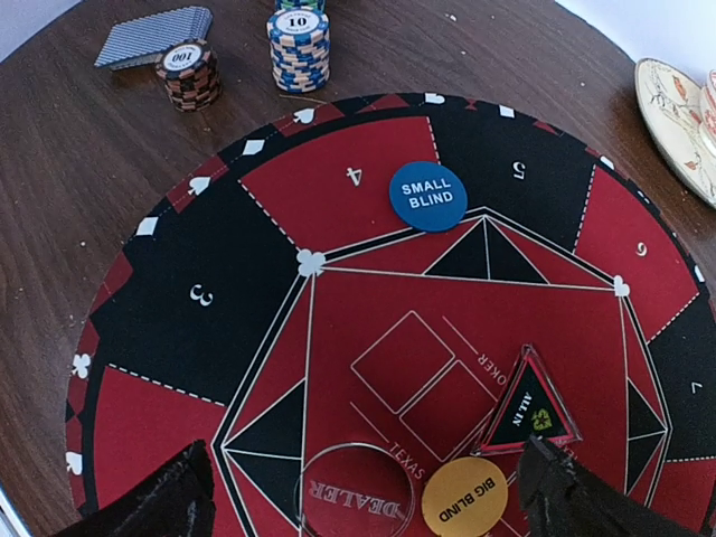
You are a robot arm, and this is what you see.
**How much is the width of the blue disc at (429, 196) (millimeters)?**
Approx. 49 mm.

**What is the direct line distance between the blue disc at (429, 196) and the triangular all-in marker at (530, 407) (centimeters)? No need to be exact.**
Approx. 14 cm.

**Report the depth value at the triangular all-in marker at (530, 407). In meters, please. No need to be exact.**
Approx. 0.19 m.

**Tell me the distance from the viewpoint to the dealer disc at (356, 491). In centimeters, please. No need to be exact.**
Approx. 17 cm.

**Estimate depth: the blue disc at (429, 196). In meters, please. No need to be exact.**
Approx. 0.22 m.

